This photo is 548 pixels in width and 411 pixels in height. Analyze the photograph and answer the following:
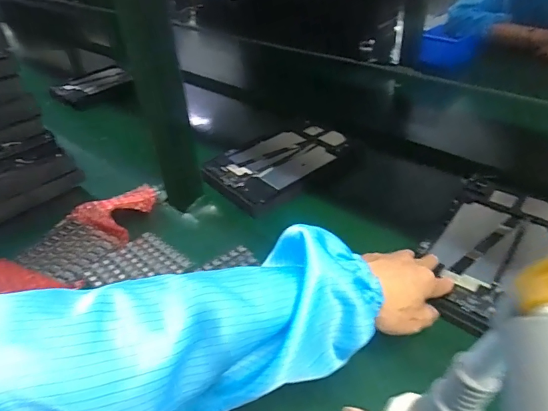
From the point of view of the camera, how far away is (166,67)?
1012 mm

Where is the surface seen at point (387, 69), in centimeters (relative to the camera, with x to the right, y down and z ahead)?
(27.8, -33.4, 99.1)

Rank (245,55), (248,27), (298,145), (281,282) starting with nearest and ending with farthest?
(281,282)
(298,145)
(245,55)
(248,27)

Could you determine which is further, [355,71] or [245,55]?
[245,55]

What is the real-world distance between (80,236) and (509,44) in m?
1.02

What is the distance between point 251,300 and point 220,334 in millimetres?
31

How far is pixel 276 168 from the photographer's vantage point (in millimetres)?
645

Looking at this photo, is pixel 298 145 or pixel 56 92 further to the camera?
pixel 56 92

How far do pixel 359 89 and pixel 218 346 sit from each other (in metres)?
0.85

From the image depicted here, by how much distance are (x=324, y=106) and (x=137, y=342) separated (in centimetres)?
83.5

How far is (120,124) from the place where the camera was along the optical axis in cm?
96.1

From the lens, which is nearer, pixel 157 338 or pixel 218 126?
pixel 157 338

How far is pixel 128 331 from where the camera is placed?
0.23 m

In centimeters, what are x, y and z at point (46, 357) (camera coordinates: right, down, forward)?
(-10.9, 7.3, 19.8)

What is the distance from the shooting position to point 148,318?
241 mm

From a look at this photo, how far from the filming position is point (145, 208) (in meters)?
0.55

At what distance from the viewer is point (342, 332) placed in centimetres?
30.9

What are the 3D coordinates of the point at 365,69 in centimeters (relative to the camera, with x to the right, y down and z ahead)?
(22.9, -34.1, 101.3)

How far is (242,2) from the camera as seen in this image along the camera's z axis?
140.5 cm

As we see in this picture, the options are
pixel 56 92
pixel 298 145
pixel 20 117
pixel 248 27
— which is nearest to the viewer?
pixel 20 117

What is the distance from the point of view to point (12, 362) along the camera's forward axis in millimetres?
190

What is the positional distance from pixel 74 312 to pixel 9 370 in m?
0.04

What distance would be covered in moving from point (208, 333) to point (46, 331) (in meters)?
0.09
